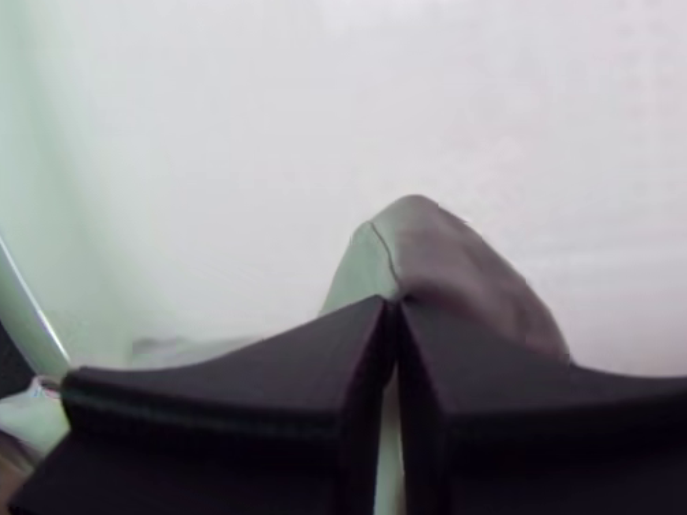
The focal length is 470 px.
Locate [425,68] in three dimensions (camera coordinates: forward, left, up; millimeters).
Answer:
(346, -64, 149)

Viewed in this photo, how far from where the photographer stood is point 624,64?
0.28 meters

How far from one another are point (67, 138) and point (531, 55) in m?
0.62

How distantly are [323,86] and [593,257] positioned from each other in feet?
0.93

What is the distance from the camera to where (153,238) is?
0.61 meters

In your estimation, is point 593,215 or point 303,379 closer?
point 303,379

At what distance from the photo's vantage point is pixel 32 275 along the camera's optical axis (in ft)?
3.01

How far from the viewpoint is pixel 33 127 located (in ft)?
2.04

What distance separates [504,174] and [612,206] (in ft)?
0.32

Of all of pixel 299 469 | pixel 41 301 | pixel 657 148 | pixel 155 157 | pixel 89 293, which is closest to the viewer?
pixel 299 469

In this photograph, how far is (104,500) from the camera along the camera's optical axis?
3.6cm

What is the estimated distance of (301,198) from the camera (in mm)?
468

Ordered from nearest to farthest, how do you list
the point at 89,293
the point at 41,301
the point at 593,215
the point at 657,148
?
the point at 657,148 → the point at 593,215 → the point at 89,293 → the point at 41,301

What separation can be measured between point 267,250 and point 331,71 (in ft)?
0.73

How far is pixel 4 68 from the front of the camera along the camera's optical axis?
58.7 cm

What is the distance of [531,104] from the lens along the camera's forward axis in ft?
1.07

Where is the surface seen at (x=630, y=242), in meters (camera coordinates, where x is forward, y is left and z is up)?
(0.350, -0.244, 0.006)

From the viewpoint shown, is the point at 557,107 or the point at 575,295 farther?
the point at 575,295

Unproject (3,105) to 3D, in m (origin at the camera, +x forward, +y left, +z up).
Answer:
(0.639, 0.613, 0.233)

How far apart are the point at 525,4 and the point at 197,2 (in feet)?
1.00

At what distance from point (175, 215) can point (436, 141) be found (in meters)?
0.35

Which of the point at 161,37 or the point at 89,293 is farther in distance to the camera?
the point at 89,293

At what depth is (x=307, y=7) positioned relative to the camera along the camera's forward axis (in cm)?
35.6
